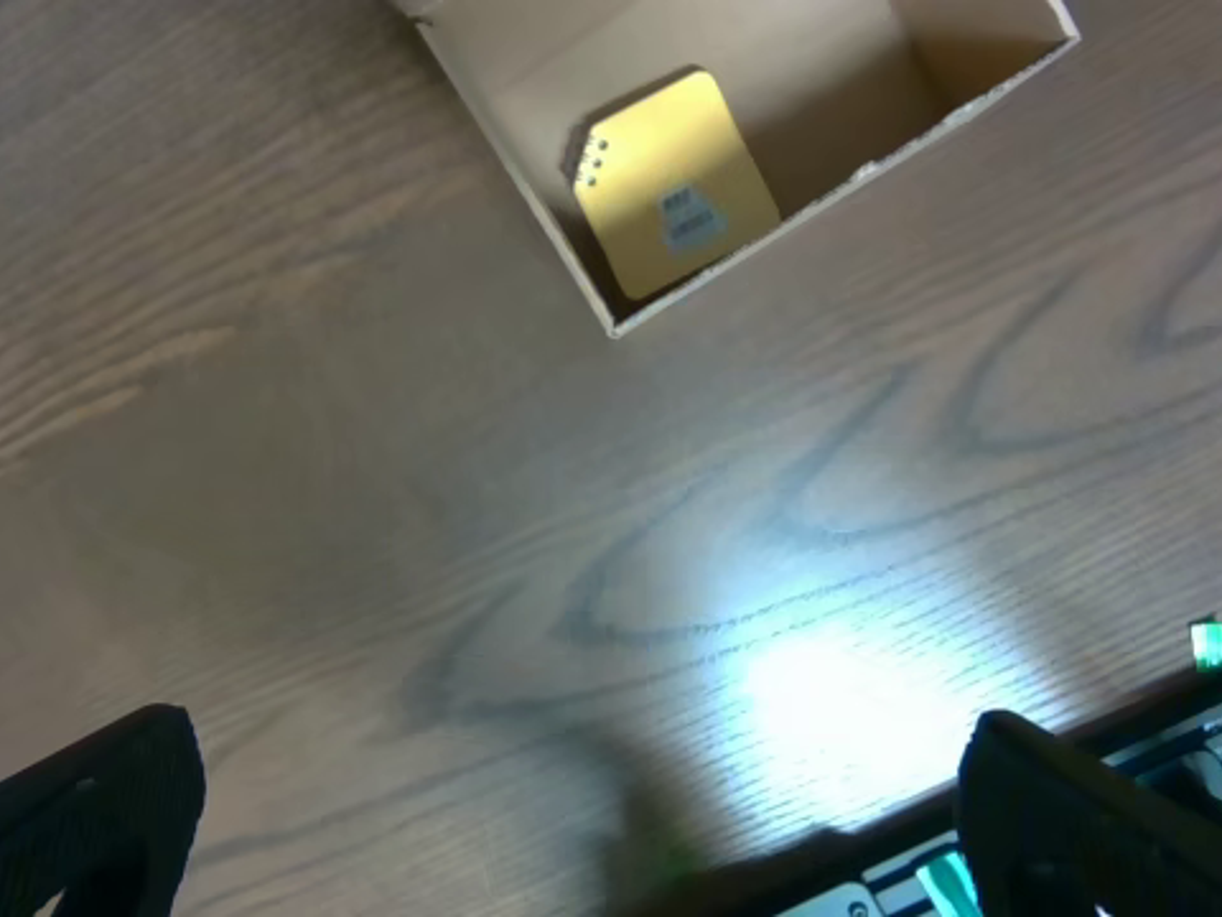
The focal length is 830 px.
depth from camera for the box Somewhere near 15.0 inches.
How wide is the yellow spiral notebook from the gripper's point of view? It measures about 3.1 inches.
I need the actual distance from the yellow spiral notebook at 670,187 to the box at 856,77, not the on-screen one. Somewhere around 3.9 inches.
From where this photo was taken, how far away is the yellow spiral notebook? I'd say 15.1 inches.
